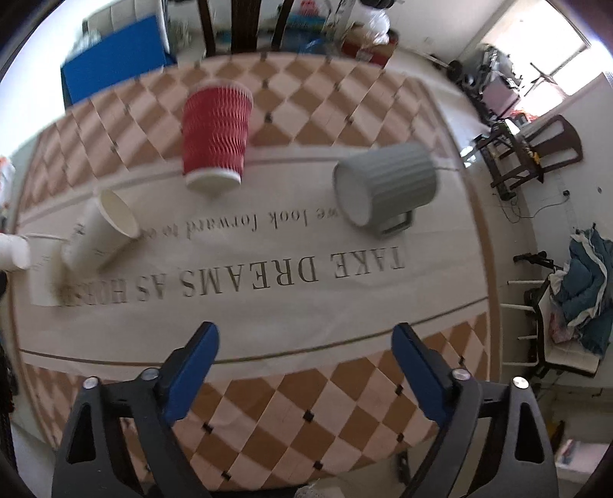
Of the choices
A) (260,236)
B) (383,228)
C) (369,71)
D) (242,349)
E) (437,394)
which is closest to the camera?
(437,394)

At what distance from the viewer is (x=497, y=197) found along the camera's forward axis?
4.494 feet

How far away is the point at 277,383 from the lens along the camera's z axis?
24.8 cm

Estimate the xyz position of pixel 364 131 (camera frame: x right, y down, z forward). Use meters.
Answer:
(0.094, -0.203, 0.324)

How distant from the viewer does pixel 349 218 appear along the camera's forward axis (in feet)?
0.96

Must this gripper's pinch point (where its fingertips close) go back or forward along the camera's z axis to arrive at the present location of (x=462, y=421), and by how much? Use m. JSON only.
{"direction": "back", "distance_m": 0.084}

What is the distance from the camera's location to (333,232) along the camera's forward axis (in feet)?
0.94

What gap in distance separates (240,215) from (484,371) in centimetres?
47.7

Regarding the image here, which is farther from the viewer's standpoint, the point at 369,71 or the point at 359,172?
the point at 369,71

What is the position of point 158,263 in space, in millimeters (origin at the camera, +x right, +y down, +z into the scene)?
(-176, 4, 246)

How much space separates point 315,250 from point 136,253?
22.6cm

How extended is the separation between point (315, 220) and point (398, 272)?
0.13 m

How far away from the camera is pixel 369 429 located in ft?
0.83

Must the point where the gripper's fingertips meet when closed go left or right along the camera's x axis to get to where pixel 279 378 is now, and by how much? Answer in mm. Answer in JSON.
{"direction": "left", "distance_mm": 30}

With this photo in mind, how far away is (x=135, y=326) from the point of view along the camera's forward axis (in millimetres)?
228

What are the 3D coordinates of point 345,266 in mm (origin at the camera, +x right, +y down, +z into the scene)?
(50, 7, 284)

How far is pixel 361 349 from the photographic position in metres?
0.27

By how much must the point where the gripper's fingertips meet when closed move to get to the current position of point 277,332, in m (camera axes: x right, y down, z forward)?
(-0.032, 0.045, 0.129)

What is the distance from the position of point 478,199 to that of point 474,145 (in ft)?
5.71

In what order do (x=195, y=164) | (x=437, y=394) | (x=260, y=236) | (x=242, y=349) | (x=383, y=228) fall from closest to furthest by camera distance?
(x=437, y=394)
(x=195, y=164)
(x=242, y=349)
(x=260, y=236)
(x=383, y=228)

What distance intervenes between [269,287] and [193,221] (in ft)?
0.40

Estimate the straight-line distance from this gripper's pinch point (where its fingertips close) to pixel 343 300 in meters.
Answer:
0.15

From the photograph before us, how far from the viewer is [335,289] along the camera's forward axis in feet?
0.91

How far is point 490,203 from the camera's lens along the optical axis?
4.367ft

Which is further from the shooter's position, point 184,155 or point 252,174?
point 252,174

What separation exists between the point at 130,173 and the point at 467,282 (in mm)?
541

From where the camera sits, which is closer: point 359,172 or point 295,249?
point 359,172
